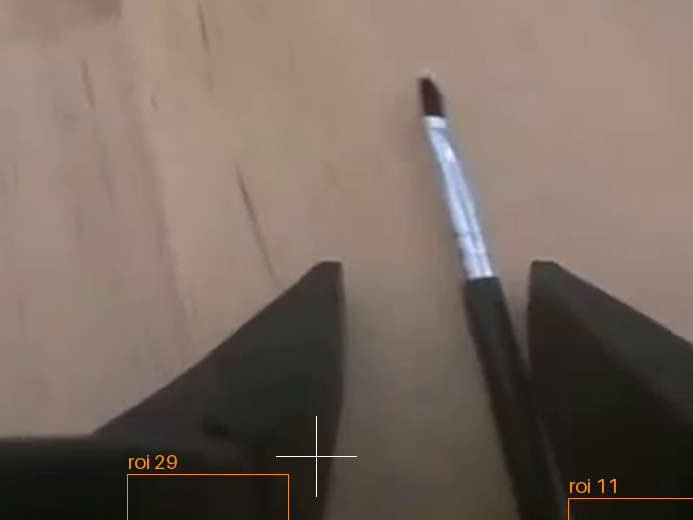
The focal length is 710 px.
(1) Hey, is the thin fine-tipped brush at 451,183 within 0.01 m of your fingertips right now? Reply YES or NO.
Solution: NO
